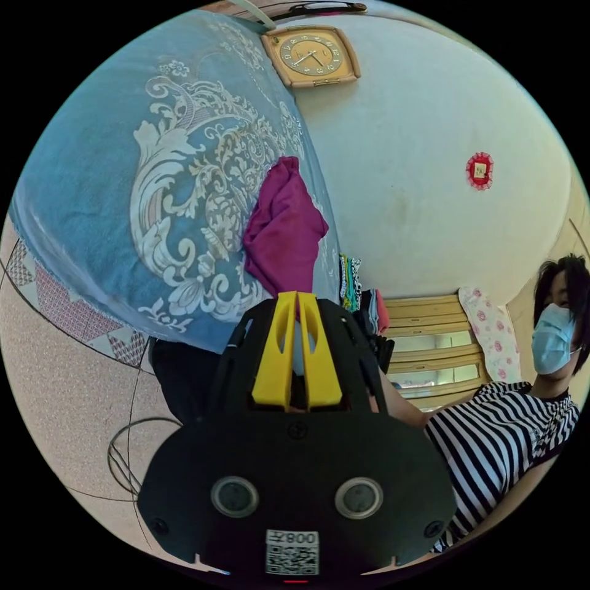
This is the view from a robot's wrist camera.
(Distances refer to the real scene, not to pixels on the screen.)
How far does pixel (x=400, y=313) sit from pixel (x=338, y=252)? about 105 cm
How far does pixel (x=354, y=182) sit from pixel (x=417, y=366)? about 161 cm
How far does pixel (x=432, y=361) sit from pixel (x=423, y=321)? about 41 cm
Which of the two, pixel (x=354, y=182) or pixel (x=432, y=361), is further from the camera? pixel (x=432, y=361)
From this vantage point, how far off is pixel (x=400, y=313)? about 161 cm
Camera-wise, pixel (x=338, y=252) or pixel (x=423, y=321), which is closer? pixel (x=338, y=252)
